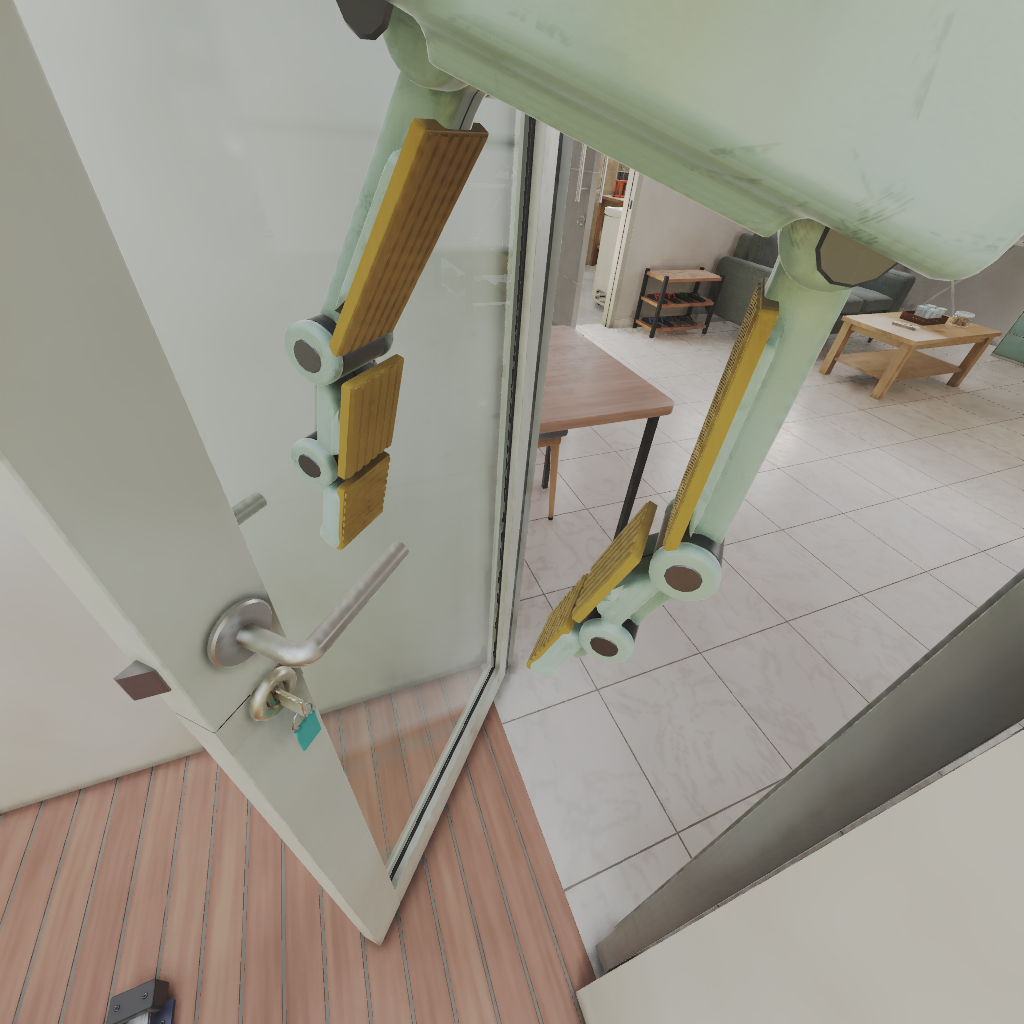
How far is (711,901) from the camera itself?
52.1cm

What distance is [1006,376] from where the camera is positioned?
3.85m

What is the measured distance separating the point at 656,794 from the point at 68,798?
1.46 metres

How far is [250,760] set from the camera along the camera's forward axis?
1.186 ft

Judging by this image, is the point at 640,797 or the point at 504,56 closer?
the point at 504,56

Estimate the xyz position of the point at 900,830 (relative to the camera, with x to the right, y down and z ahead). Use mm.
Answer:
(197, 161, 229)

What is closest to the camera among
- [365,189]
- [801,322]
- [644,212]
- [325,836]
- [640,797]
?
[801,322]

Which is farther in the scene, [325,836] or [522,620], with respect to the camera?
[522,620]

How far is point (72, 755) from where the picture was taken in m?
1.03

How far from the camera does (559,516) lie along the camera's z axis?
2.04 metres

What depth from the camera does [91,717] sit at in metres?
0.98

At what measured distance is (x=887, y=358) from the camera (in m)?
3.58

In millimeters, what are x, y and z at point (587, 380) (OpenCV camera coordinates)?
(228, -397, 1365)

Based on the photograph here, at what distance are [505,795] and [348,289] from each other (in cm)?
130.2

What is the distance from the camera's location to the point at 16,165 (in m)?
0.15

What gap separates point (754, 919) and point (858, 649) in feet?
5.30

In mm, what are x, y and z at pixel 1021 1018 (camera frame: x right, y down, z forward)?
(220, 218, 195)

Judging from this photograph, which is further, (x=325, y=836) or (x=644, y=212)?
(x=644, y=212)

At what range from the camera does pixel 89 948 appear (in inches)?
35.58

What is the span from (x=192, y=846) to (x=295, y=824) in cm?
89.8

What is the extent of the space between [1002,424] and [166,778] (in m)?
4.83

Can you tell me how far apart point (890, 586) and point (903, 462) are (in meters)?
1.22

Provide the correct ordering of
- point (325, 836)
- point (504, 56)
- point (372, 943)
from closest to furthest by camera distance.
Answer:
1. point (504, 56)
2. point (325, 836)
3. point (372, 943)
